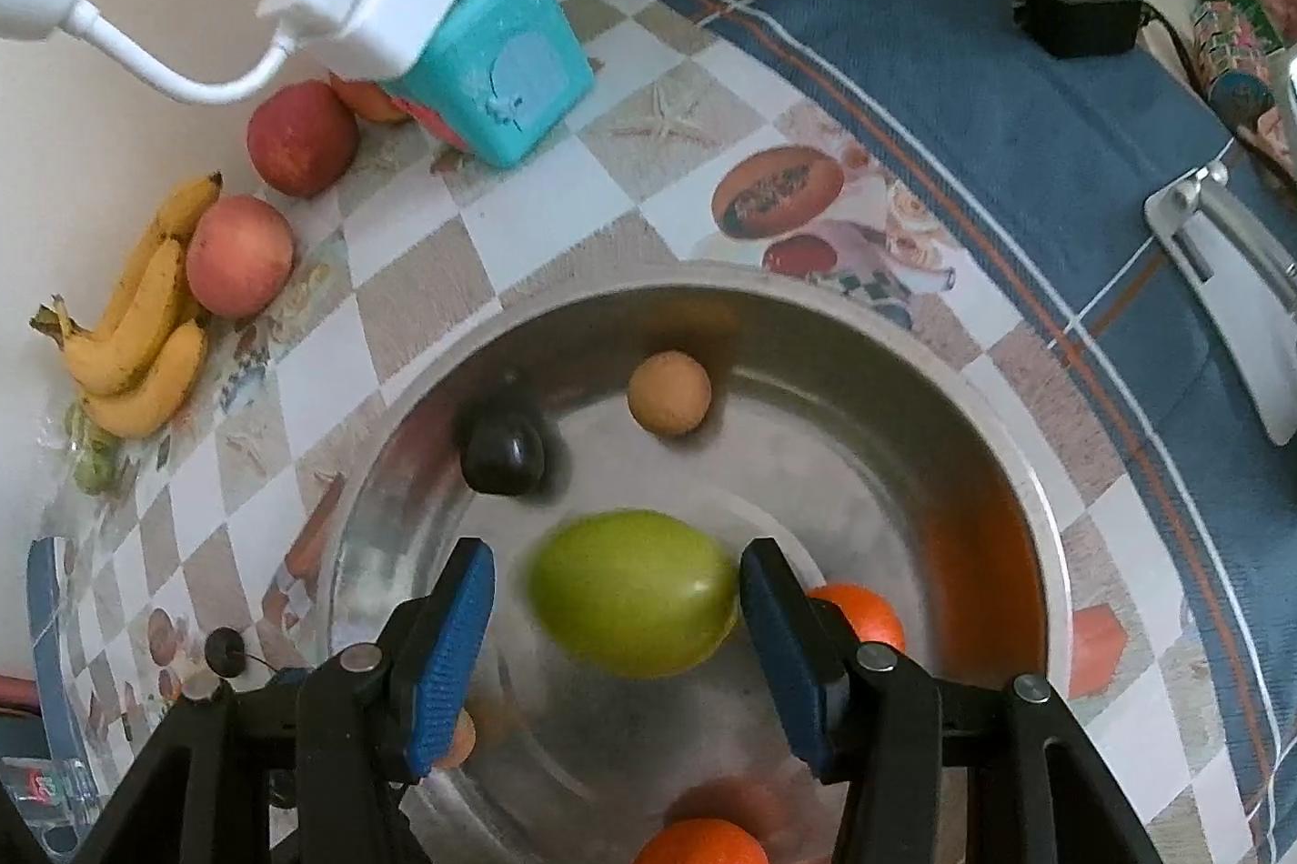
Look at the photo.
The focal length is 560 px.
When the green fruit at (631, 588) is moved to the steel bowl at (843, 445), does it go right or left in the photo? Right.
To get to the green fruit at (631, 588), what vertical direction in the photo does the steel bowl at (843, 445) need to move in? Down.
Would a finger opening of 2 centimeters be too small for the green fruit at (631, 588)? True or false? True.
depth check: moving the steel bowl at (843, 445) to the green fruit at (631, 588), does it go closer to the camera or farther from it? Closer.
